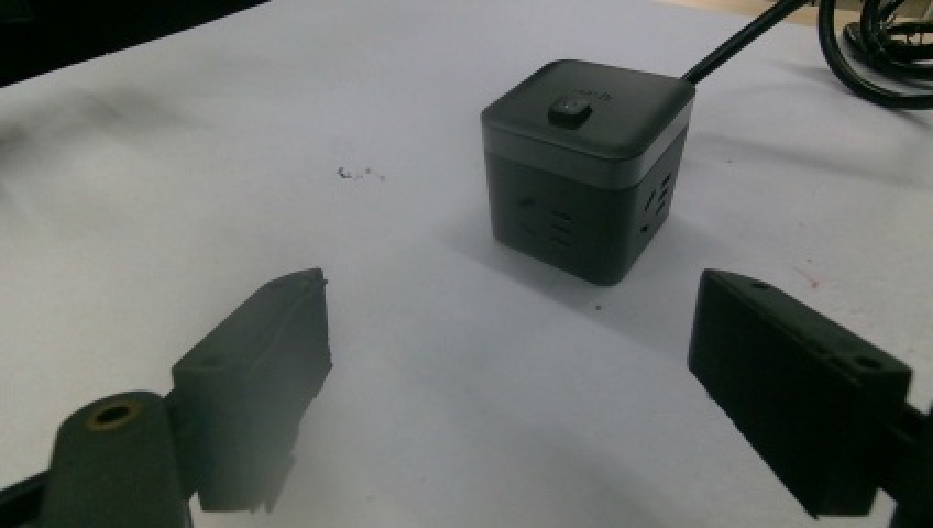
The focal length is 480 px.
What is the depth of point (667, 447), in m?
0.136
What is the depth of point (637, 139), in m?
0.146
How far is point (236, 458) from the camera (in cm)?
6.6
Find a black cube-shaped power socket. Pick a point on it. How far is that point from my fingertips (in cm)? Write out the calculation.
Where the fingertips would meet: at (503, 291), depth ≈ 11.2 cm
Black cube-shaped power socket: at (584, 128), depth ≈ 15.3 cm
Forward = object depth - fingertip depth = 15.3 - 11.2 = 4.1 cm
Right of the fingertips ≈ 2.9 cm
Down from the fingertips ≈ -5.0 cm
Distance = sqrt(forward^2 + right^2 + down^2) = sqrt(4.1^2 + 2.9^2 + (-5.0)^2) = 7.1 cm
